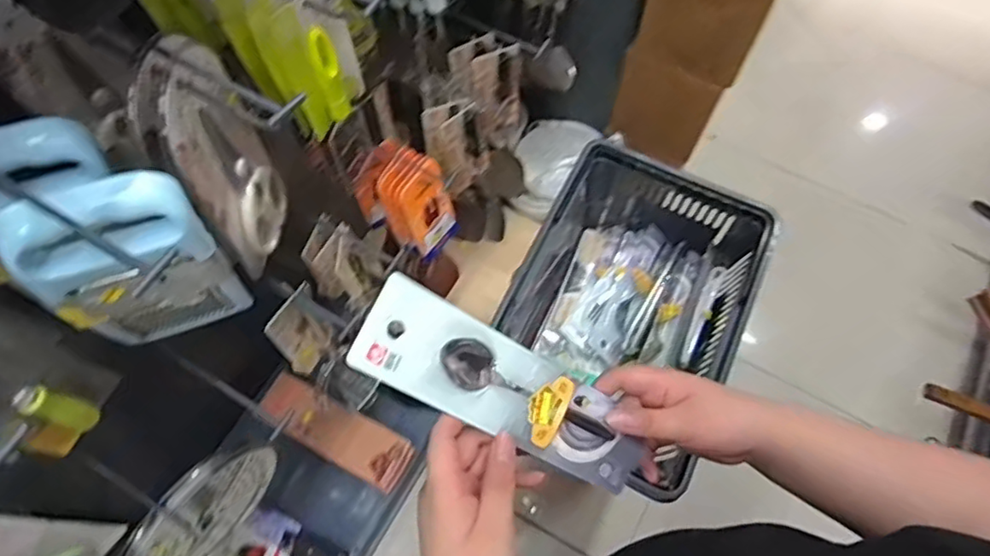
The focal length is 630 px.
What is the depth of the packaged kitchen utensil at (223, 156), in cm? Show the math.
Edges: (160, 40), (271, 255)
Actual size ≈ 23.5 cm
Size in pixels = √((271 - 160)² + (255 - 40)²) = 242 px
Depth = focal length × actual size / size in pixels = 630 × 23.5 / 242 = 61.2 cm
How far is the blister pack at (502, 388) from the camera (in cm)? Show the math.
Edges: (366, 315), (640, 460)
Actual size ≈ 21.6 cm
Size in pixels = √((640 - 366)² + (460 - 315)²) = 310 px
Depth = focal length × actual size / size in pixels = 630 × 21.6 / 310 = 43.9 cm
